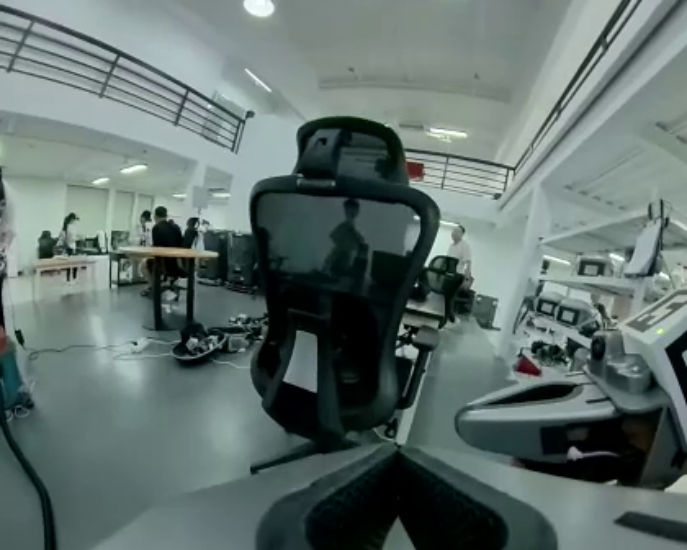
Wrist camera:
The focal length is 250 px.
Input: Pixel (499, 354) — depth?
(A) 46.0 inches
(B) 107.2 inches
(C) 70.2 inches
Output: (B)
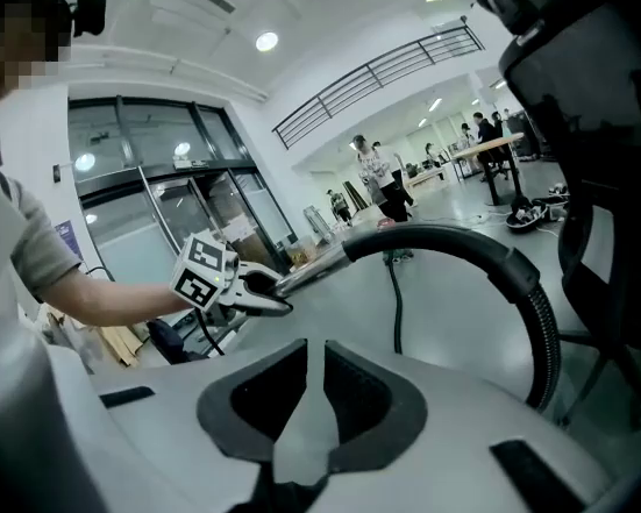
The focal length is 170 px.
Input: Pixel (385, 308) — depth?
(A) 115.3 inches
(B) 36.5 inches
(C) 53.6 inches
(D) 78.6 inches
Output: (C)
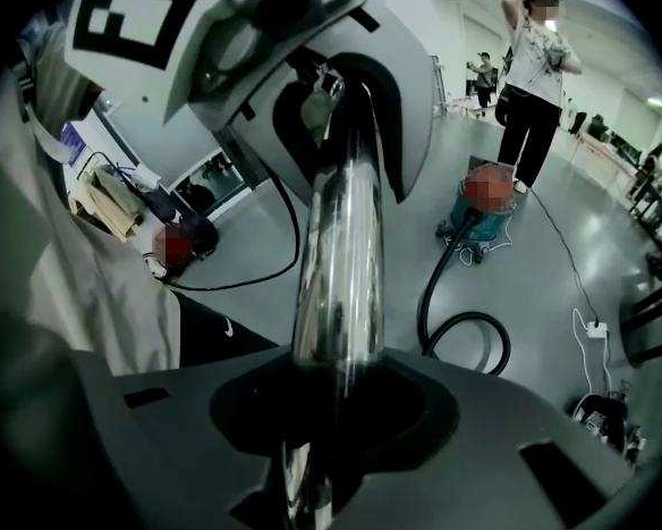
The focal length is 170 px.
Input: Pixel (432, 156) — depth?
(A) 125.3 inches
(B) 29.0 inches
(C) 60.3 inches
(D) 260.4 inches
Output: (C)
